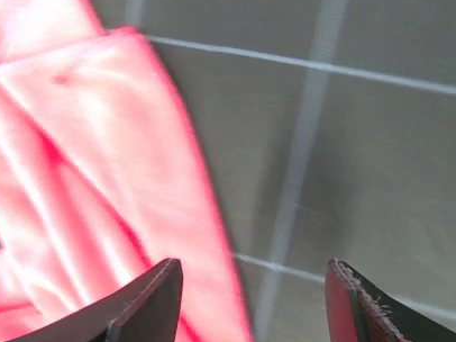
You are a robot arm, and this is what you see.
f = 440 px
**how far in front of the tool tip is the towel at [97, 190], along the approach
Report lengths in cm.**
9.4 cm

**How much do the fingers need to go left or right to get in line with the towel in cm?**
left: 9.2 cm

